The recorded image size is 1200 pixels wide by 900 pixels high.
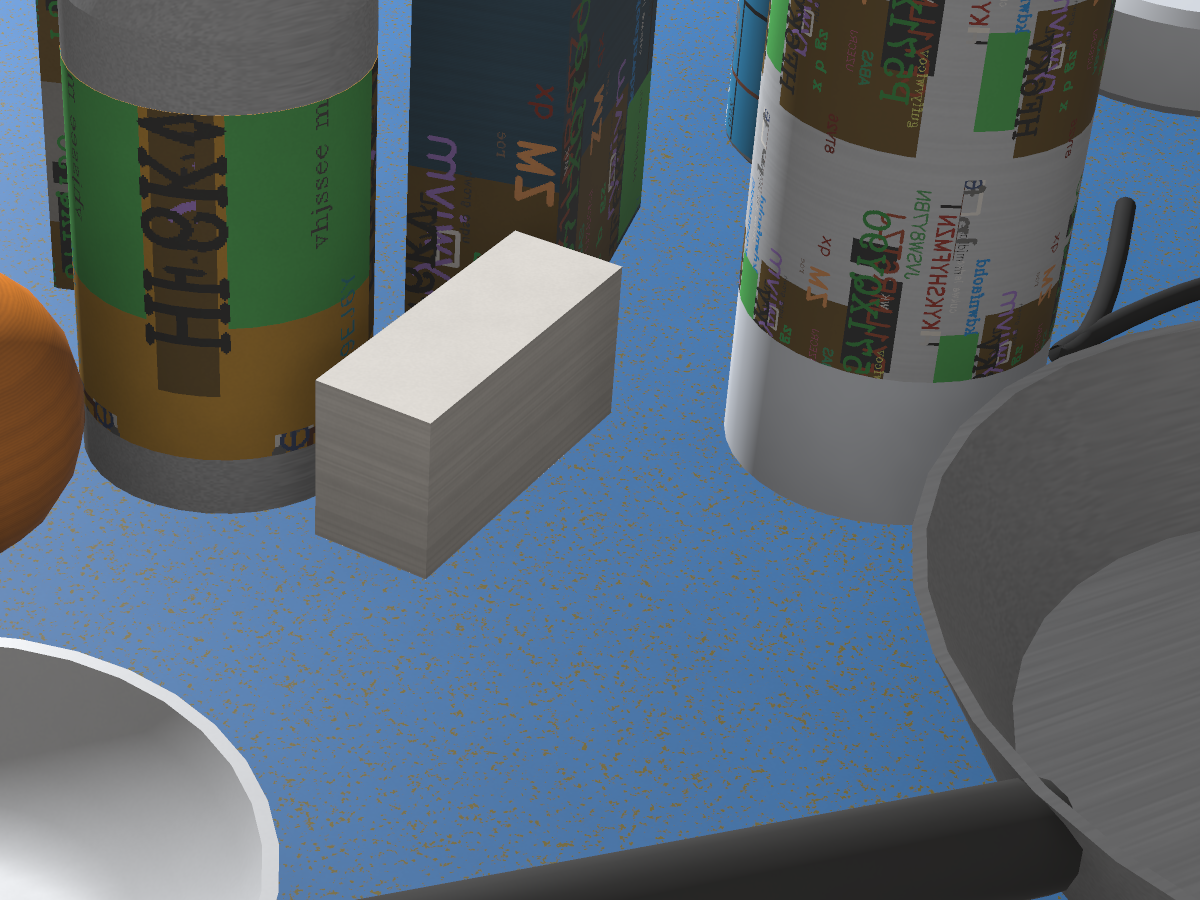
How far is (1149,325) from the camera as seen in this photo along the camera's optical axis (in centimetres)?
68.3

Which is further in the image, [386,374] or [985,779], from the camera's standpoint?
[386,374]

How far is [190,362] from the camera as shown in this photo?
22.06 inches

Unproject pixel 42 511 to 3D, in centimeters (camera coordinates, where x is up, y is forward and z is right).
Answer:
(-1.3, 54.5, -12.1)

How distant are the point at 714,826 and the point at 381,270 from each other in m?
0.23

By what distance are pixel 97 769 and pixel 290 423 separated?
0.12 meters

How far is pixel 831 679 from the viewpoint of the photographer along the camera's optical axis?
54.6 cm

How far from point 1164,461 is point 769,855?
0.700 ft

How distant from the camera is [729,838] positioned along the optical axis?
419mm

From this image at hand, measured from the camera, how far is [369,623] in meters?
0.55

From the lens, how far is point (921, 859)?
0.43 m

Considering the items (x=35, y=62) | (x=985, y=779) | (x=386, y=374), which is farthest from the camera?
(x=35, y=62)

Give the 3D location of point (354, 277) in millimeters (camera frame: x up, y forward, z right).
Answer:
(39, 571, -56)

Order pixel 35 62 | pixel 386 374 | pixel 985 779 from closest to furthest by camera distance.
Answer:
pixel 985 779, pixel 386 374, pixel 35 62

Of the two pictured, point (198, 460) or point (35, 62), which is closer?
point (198, 460)

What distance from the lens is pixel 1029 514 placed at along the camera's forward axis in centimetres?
56.3

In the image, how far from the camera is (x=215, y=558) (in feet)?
1.87

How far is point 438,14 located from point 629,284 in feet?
0.38

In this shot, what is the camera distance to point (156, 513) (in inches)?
22.90

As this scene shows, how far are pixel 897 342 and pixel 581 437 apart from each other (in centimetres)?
9.0

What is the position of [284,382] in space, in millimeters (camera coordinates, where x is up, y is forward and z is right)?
(15, 568, -71)

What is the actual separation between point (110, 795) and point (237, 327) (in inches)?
4.72
